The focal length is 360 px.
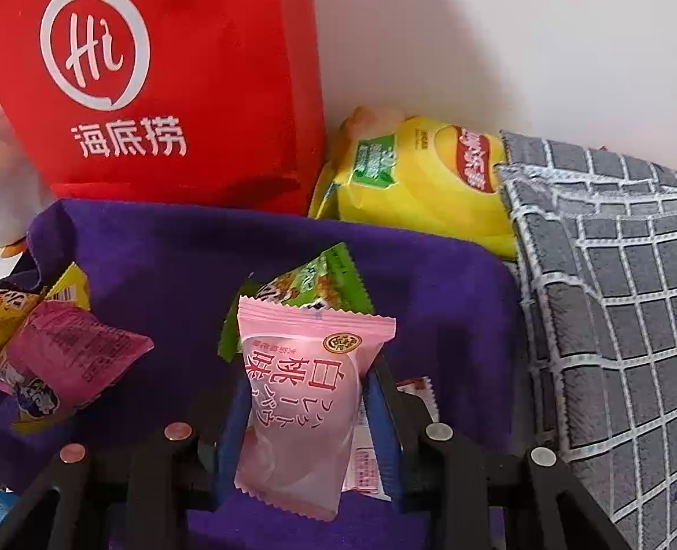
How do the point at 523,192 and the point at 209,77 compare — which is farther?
the point at 523,192

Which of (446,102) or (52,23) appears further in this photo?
(446,102)

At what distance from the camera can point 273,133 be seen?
17.2 centimetres

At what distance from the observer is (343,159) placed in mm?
226

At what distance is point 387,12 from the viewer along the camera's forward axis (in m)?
0.213

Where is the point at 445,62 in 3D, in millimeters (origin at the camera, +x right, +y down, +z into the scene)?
(90, -170, 240)

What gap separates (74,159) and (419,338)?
10.43 inches

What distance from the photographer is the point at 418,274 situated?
0.205m

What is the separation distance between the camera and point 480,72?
0.797ft

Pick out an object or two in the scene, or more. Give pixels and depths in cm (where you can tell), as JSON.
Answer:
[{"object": "green packet", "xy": [319, 280], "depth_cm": 16.1}, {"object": "yellow chips bag", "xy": [423, 181], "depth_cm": 22.1}, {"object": "grey checked cloth", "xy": [637, 297]}, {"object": "magenta packet", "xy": [70, 361], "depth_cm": 13.8}, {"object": "pink peach packet", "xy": [301, 401], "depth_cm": 10.1}]

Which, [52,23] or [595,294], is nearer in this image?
[52,23]

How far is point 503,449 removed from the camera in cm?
13.3

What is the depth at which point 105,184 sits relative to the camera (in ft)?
0.707

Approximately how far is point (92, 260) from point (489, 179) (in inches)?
11.89

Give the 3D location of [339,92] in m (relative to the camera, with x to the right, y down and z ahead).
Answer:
(0.004, -0.152, 0.270)

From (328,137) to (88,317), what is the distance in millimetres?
234

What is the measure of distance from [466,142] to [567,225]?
3.74 inches

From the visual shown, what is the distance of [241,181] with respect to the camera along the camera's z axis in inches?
7.91
